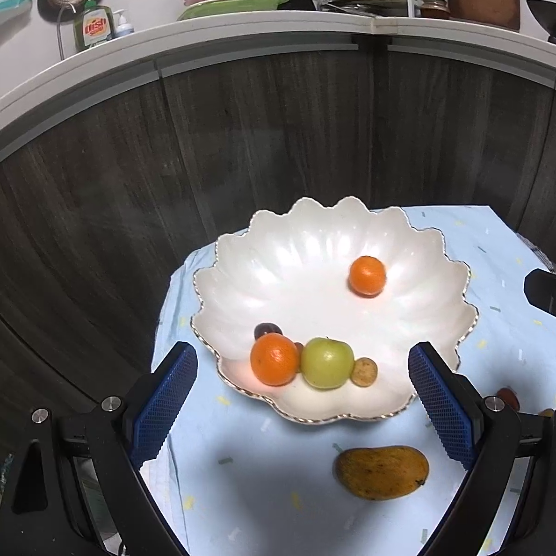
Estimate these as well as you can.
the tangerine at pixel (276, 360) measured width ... 4.3 centimeters.
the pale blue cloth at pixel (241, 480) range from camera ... 19.3 centimeters.
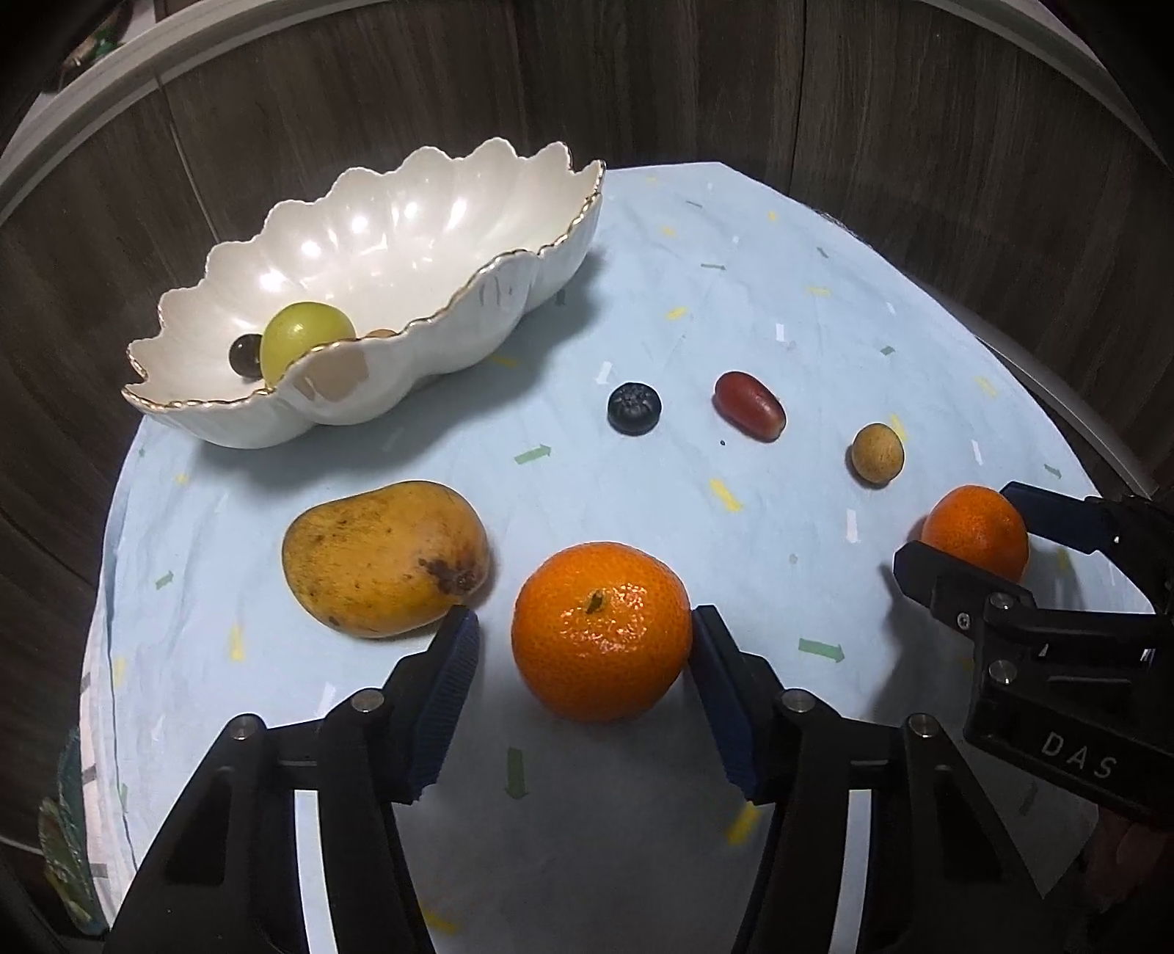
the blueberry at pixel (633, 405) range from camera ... 16.8 centimeters.
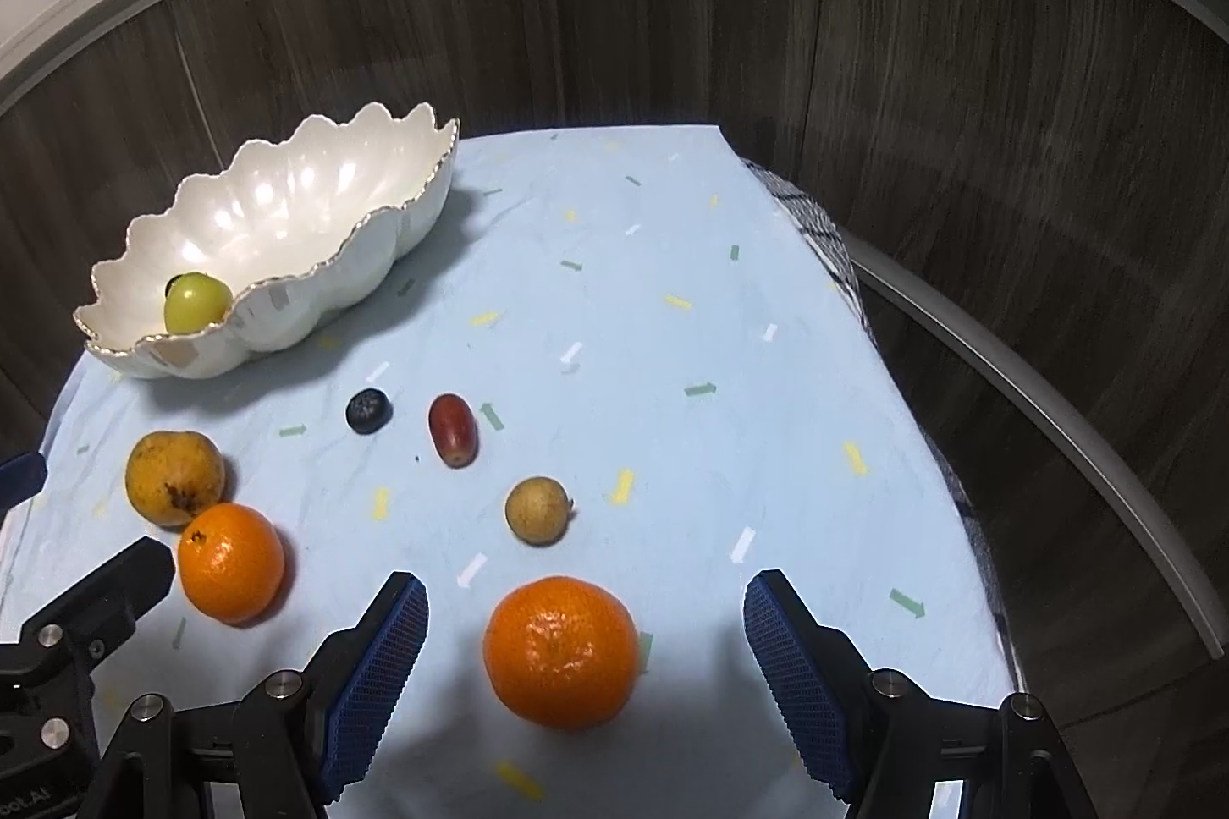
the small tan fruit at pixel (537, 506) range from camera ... 17.4 centimeters.
